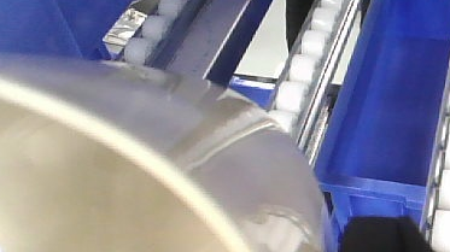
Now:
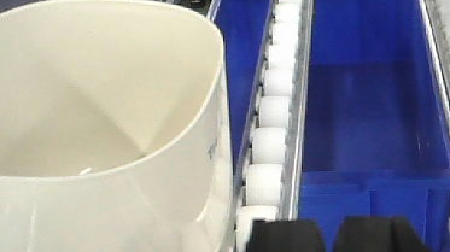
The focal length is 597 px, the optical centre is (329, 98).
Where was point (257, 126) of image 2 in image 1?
[437, 200]
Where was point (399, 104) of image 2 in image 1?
out of view
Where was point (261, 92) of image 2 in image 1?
[442, 158]
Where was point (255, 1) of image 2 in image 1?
out of view
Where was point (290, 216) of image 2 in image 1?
out of view
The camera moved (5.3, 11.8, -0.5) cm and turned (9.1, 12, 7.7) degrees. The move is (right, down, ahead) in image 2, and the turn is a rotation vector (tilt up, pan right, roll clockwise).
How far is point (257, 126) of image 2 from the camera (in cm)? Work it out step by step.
Match in image 1: (437, 200)
Lens distortion: small
Without the rotation = (437, 200) rotated by (-9.1, -12, -7.7) degrees = (332, 291)
Disparity in y = 291 - 126 = 165 px
Pixels from centre = 291 - 98 = 193 px
Depth = (focal length * move down - pixels from centre * move ahead) / disparity = (597 * 11.8 - 193 * (-0.5)) / 165 = (7044.6 - (-96.5)) / 165 = 7141.1 / 165 = 43.3 cm
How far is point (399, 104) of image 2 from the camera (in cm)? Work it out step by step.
Match in image 1: out of view, so can't triangulate
Depth by eye ~ 100.6 cm
